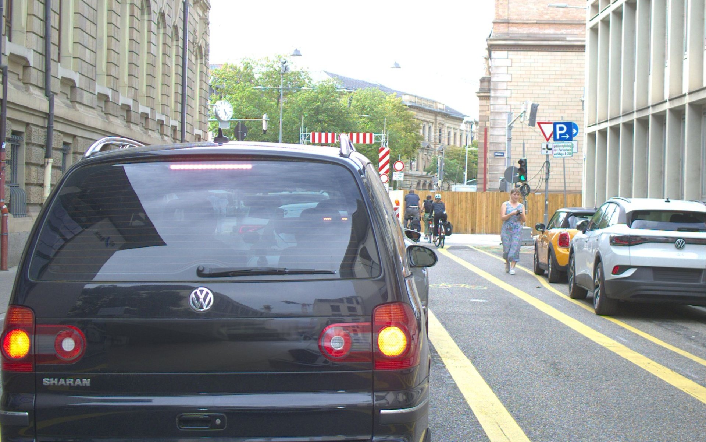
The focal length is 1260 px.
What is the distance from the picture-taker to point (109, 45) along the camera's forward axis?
1302 inches

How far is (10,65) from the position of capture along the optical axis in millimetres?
22167

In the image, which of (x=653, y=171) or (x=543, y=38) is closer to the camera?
(x=653, y=171)

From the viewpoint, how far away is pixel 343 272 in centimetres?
476

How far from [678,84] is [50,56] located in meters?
17.7

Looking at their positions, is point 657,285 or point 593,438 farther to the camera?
point 657,285

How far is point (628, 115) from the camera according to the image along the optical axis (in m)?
40.7

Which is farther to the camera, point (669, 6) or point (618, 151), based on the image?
point (618, 151)

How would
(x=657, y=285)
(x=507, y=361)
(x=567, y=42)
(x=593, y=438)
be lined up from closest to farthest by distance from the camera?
1. (x=593, y=438)
2. (x=507, y=361)
3. (x=657, y=285)
4. (x=567, y=42)

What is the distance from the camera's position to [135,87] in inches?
1432

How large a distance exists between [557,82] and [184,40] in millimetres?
24446

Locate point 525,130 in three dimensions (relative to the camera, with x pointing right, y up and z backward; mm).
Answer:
(8909, 4344, -64278)

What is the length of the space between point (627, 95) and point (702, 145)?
9928 mm

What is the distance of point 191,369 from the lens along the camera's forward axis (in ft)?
15.4

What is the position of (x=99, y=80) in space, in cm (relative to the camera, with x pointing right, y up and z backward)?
(-603, 324, -3021)

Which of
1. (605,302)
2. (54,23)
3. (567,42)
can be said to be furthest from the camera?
(567,42)

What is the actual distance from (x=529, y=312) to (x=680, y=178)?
56.6 feet

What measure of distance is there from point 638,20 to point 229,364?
118ft

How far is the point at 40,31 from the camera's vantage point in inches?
977

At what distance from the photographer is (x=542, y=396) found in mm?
9773

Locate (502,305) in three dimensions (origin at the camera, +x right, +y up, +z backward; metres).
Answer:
(2.18, -1.27, -18.17)

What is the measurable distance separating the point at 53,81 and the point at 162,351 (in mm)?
21767

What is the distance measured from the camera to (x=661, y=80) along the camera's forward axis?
36680mm
